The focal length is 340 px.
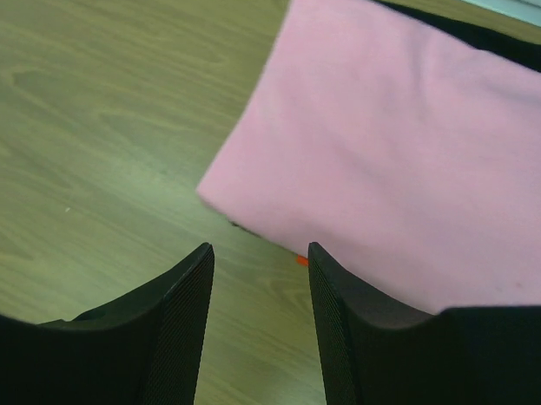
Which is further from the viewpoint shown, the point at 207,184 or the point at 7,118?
the point at 7,118

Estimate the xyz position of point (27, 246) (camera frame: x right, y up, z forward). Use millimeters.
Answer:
(-222, -41, 311)

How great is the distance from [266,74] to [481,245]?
0.627 ft

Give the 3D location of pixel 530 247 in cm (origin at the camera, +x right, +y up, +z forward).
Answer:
(14.9, -2.6, 19.4)

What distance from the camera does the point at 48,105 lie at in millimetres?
334

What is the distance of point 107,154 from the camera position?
0.318 m

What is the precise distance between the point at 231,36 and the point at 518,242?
11.25 inches

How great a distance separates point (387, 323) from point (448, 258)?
157 millimetres

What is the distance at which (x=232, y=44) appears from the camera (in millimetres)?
323

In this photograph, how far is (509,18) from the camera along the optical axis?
312 mm

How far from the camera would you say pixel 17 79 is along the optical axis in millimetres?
343

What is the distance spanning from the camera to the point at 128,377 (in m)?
0.063

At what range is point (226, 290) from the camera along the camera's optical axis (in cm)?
28.5

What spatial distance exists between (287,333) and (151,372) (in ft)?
0.706

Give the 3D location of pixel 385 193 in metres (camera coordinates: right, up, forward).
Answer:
(0.072, 0.005, 0.214)

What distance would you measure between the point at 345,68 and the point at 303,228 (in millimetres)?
123

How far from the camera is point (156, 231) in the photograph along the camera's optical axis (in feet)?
0.984

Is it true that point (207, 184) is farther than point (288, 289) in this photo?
No

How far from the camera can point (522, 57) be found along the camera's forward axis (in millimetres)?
248

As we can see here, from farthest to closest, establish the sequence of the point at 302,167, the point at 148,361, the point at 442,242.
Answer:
1. the point at 302,167
2. the point at 442,242
3. the point at 148,361

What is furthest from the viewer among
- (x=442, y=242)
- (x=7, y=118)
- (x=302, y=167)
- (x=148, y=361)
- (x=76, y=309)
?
(x=7, y=118)

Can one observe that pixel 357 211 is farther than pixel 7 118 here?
No

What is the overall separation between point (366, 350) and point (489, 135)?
0.707 feet
